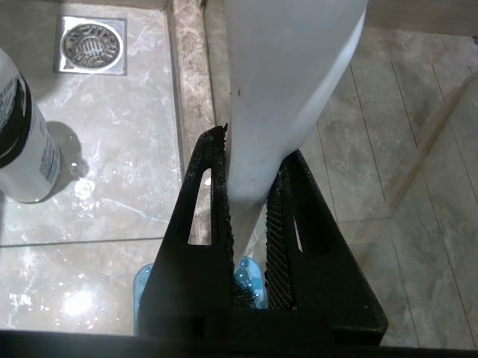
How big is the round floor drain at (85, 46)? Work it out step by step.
Real size ≈ 8.2 cm
Edges: (62, 46), (120, 46)
Size in the image = 120 − 62 = 58 px
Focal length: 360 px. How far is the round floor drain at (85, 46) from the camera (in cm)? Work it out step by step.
Depth = focal length × real size / size in the image = 360 × 8.2 / 58 = 50.9 cm
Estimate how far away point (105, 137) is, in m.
0.486
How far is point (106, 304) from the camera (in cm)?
41.4
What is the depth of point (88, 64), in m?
0.518
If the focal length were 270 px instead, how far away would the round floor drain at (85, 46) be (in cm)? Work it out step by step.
Depth = focal length × real size / size in the image = 270 × 8.2 / 58 = 38.2 cm
